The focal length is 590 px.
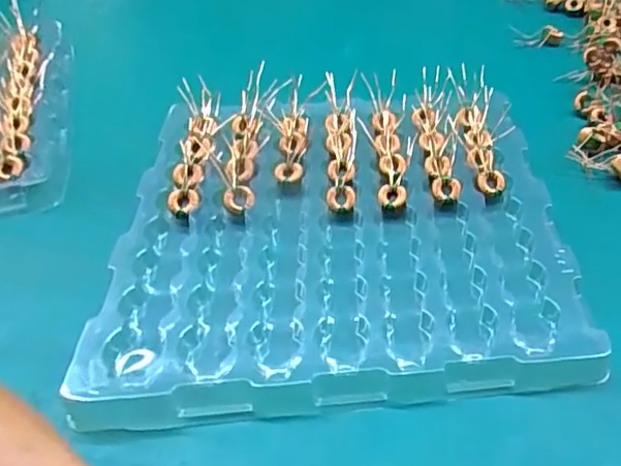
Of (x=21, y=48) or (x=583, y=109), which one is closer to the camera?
(x=583, y=109)

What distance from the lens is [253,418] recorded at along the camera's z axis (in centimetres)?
32.5

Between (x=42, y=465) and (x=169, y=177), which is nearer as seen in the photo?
(x=42, y=465)

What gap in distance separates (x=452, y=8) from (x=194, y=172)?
0.786m

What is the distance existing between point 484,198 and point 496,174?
22 millimetres

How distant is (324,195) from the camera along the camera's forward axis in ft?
1.405

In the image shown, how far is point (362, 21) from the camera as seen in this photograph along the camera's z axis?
1172mm

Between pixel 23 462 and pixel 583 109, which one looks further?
pixel 583 109

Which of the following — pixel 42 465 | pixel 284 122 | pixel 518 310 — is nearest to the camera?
pixel 42 465

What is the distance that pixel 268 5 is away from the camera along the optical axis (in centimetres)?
124.3

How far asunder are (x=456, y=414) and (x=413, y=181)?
0.182 meters

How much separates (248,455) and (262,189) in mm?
197

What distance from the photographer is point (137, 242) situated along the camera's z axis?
0.413 m

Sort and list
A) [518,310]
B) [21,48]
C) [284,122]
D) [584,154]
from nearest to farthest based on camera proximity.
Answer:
1. [518,310]
2. [584,154]
3. [284,122]
4. [21,48]

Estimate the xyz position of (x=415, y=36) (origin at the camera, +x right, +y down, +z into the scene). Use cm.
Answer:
(20.8, -38.5, 113.8)

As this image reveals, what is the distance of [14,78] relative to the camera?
57.8 centimetres

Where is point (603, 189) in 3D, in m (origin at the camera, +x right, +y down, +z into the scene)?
(0.230, -0.034, 0.432)

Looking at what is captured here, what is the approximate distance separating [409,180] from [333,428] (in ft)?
0.634

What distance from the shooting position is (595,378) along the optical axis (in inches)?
12.16

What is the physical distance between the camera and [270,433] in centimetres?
32.0

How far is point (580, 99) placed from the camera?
497 millimetres

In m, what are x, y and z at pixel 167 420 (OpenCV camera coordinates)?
(-0.071, 0.097, 0.330)

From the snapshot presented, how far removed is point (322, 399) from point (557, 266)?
16.5 centimetres
